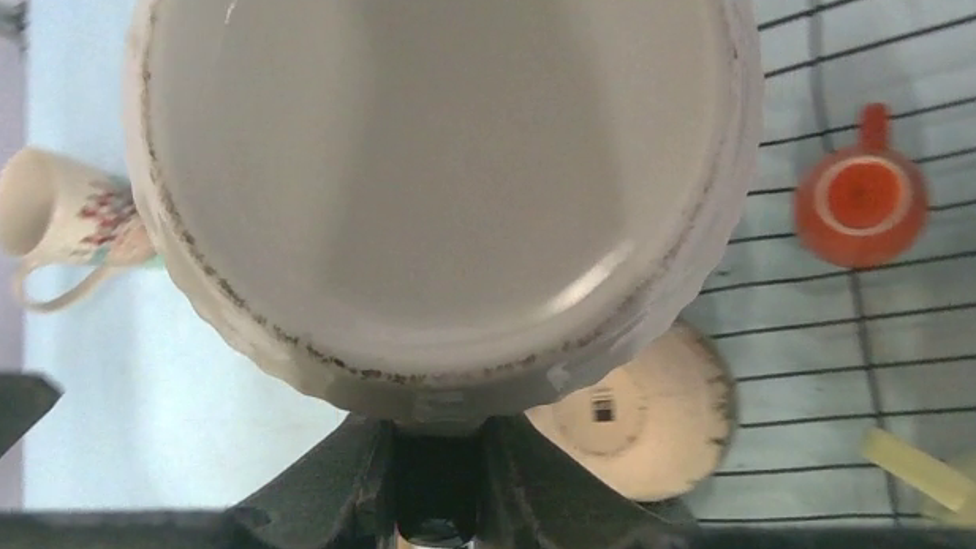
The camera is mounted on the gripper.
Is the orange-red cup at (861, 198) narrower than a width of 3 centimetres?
no

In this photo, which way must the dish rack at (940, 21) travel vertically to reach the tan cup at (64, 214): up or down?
down

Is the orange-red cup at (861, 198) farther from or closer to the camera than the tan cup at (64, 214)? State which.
closer

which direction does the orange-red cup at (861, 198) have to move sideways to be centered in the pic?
left

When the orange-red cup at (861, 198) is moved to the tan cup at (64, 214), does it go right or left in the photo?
left

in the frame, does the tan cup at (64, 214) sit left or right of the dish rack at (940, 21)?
left

